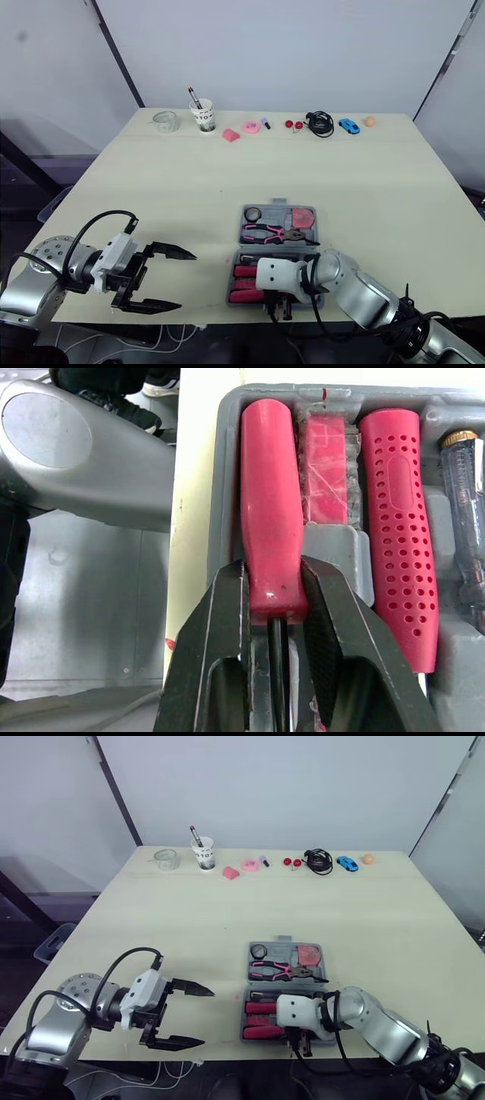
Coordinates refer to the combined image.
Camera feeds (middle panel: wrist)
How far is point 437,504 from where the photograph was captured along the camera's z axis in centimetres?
11.4

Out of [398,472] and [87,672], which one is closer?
[398,472]

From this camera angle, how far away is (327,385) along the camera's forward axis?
0.374 ft

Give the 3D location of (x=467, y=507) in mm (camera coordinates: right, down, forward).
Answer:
(87, -16, 112)

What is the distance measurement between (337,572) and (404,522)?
43 mm

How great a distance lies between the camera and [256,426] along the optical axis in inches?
4.11

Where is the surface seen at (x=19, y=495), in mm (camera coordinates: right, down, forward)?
(-163, -39, 213)

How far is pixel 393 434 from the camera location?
111 mm

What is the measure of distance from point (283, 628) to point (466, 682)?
0.070 meters

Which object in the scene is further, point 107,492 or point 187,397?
point 107,492

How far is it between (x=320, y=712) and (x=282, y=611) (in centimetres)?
2.6

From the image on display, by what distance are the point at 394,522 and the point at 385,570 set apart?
18 mm

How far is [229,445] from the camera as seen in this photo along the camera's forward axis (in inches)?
4.43

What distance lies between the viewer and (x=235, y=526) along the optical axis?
0.358ft

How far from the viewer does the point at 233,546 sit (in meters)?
0.107

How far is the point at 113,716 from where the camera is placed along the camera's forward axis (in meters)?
0.217

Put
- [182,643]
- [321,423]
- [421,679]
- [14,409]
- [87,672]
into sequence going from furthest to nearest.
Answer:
[87,672], [14,409], [321,423], [421,679], [182,643]

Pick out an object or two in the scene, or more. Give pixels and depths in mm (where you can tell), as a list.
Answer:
- clear-bodied screwdriver (464, 519)
- smooth red handle (273, 512): 93 mm
- short red block (327, 452): 113 mm
- perforated red handle (398, 519): 106 mm
